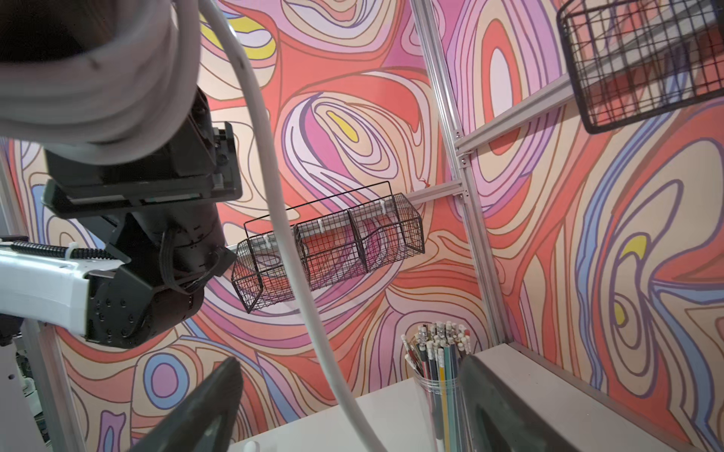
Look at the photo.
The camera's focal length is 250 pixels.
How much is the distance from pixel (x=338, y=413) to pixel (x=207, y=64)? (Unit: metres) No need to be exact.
Looks like 0.79 m.
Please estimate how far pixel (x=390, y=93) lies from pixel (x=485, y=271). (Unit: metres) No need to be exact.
Roughly 0.48 m.
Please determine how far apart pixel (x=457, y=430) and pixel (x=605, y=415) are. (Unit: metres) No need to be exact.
About 0.25 m.
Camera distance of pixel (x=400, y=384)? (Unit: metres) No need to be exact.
0.56 m from the camera.
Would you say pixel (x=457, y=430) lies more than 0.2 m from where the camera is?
Yes
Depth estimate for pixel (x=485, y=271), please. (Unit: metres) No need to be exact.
Close to 0.63 m.
